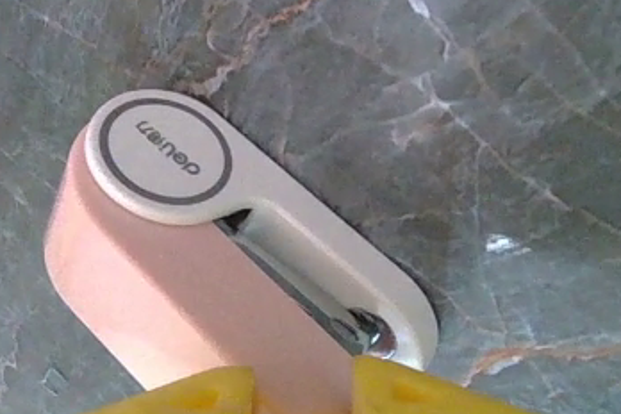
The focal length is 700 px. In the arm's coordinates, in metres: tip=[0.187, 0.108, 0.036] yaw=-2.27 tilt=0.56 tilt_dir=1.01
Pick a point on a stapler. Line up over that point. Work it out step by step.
Stapler: at (191, 259)
Where the gripper would land: (313, 383)
Offset right in the image ≈ -0.021 m
Offset up in the image ≈ 0.011 m
Image right, in the arm's axes = (cos(yaw), sin(yaw)) = (cos(-2.27), sin(-2.27)) = (-0.644, -0.765)
Image up, in the arm's axes = (-sin(yaw), cos(yaw)) = (0.765, -0.644)
Move = offset right × image right + offset up × image up = -0.021 × (-0.644, -0.765) + 0.011 × (0.765, -0.644) = (0.022, 0.009) m
Goal = tip + move = (0.187, 0.108) + (0.022, 0.009) = (0.209, 0.117) m
Distance to move = √(0.022² + 0.009²) = 0.024 m
Already lined up (within 0.02 m)? 0.024 ≥ 0.02, so no
